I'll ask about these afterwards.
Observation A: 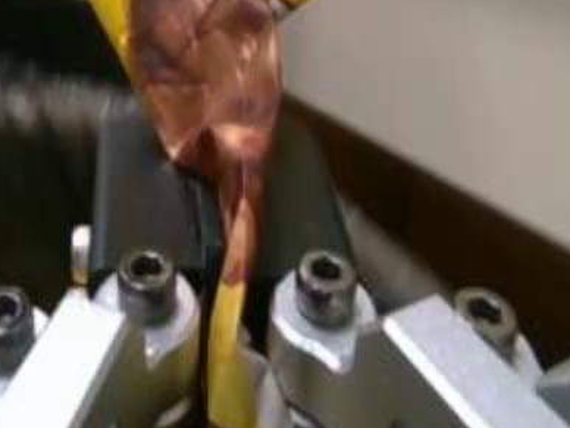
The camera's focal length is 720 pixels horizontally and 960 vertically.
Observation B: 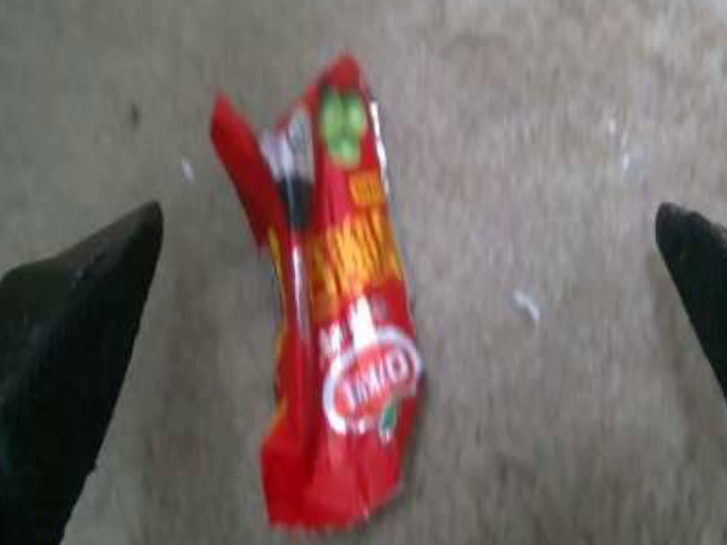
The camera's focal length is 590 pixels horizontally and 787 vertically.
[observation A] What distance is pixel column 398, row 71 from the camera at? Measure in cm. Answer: About 56.1 cm.
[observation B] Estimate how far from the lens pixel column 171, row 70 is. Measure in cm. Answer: Its depth is about 15.6 cm.
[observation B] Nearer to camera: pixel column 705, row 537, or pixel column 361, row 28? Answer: Pixel column 705, row 537 is closer.
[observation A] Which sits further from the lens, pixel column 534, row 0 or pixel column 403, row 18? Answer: I think pixel column 403, row 18.
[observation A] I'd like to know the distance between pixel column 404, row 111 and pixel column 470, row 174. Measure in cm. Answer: Best guess: 6.4 cm.
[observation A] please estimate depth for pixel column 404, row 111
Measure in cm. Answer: Looks like 56.3 cm.
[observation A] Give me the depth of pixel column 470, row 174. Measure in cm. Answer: The depth is 52.6 cm.
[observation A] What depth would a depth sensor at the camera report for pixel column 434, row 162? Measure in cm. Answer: Depth: 54.9 cm.
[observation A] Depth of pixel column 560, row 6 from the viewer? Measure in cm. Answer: 46.2 cm.
